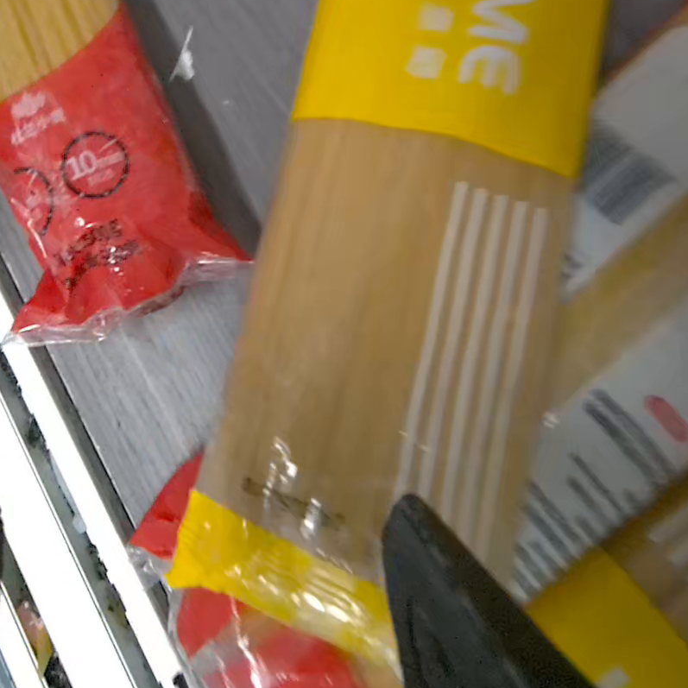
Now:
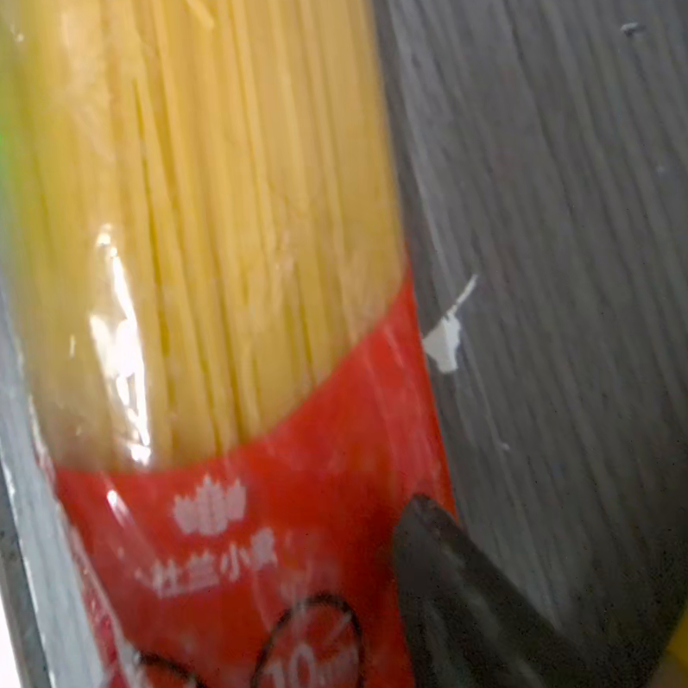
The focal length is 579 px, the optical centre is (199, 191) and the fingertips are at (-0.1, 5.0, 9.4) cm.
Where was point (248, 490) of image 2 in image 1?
[46, 95]
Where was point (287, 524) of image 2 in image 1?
[68, 105]
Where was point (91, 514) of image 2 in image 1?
out of view
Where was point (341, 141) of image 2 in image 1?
out of view
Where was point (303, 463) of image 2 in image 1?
[72, 81]
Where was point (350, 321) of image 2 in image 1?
[91, 26]
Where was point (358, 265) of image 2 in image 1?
out of view
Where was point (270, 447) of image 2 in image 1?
[55, 76]
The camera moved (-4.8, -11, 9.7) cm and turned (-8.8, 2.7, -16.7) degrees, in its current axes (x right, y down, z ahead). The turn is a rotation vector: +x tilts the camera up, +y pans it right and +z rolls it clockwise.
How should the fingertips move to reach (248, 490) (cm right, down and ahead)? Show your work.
In image 1: (46, 95)
Lens distortion: small
Without the rotation = (46, 95) rotated by (8.8, -2.7, 16.7) degrees = (59, -47)
Shift in y = -47 - 490 = -537 px
Pixels from centre = -47 - 191 = -238 px
Depth = (focal length * move down - pixels from centre * move ahead) / shift = (579 * (-11) - (-238) * 9.7) / (-537) = (-6369 - (-2308.6)) / (-537) = -4060.4 / (-537) = 7.6 cm
Right of the camera: about 0.7 cm
Down from the camera: about 3.7 cm
From the fingertips = (right, down, depth) - fingertips = (0.7, 3.7, 7.6) - (-0.1, 5.0, 9.4) = (0.8, -1.3, -1.8) cm
Between the fingers? no
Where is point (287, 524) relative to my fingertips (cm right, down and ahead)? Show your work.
In image 1: (68, 105)
Lens distortion: small
Without the rotation = (68, 105) rotated by (8.8, -2.7, 16.7) degrees = (79, -30)
Shift in y = -30 - 524 = -554 px
Pixels from centre = -30 - 191 = -221 px
Depth = (focal length * move down - pixels from centre * move ahead) / shift = (579 * (-11) - (-221) * 9.7) / (-554) = (-6369 - (-2143.7)) / (-554) = -4225.3 / (-554) = 7.6 cm
Right of the camera: about 1.2 cm
Down from the camera: about 4.1 cm
From the fingertips = (right, down, depth) - fingertips = (1.2, 4.1, 7.6) - (-0.1, 5.0, 9.4) = (1.3, -0.9, -1.8) cm
Between the fingers? maybe
